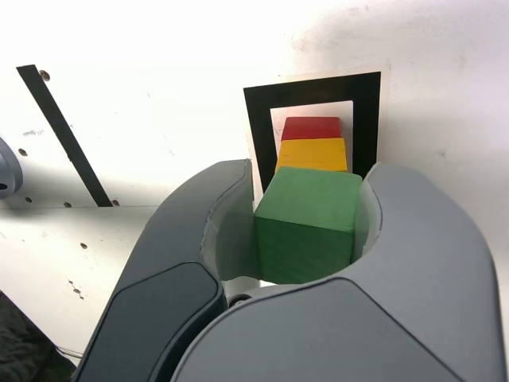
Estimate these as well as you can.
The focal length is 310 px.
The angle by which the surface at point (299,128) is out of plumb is 2°.
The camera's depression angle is 53°.
